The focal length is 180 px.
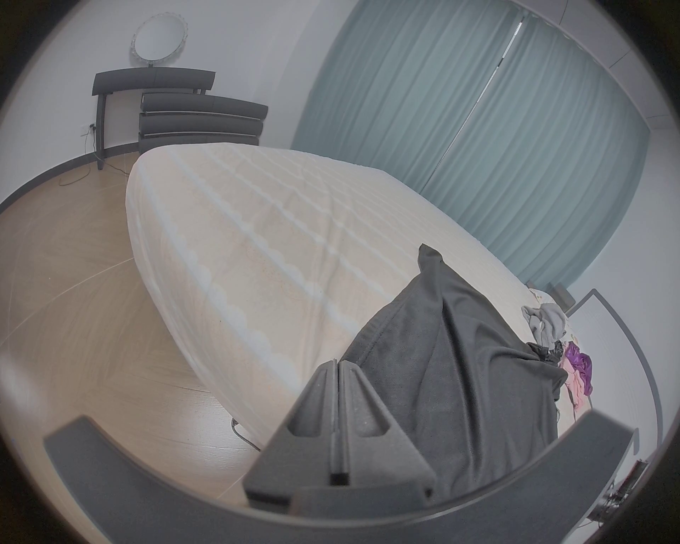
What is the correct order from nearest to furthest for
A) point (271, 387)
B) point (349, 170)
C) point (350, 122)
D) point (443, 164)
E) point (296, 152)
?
point (271, 387) < point (296, 152) < point (349, 170) < point (443, 164) < point (350, 122)

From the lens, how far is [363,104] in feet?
4.518

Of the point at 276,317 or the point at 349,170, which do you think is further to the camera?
the point at 349,170

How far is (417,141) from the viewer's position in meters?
1.312

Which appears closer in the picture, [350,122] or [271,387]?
[271,387]

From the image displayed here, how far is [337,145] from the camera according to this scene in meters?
1.706

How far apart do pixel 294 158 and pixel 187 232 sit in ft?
1.563

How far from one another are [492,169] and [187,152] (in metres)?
1.841

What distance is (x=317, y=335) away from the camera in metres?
0.155

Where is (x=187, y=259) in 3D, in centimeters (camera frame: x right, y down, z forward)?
(-15.5, -1.2, 15.5)

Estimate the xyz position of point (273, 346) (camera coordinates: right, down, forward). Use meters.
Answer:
(-0.053, 0.060, 0.136)

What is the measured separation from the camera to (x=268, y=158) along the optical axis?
1.387 feet

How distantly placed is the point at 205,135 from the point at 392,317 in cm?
202.5

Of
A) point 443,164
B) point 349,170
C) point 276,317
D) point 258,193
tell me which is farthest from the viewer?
point 443,164

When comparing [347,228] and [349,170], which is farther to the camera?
[349,170]

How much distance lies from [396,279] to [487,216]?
159.6cm

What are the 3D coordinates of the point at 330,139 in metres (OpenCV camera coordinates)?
(-0.097, -1.430, 1.715)

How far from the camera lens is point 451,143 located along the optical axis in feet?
3.850

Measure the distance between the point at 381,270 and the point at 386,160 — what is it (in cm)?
167.3

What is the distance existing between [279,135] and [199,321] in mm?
2372

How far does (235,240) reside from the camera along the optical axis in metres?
0.190

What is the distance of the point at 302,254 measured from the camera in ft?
0.721

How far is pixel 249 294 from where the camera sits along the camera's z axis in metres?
0.156
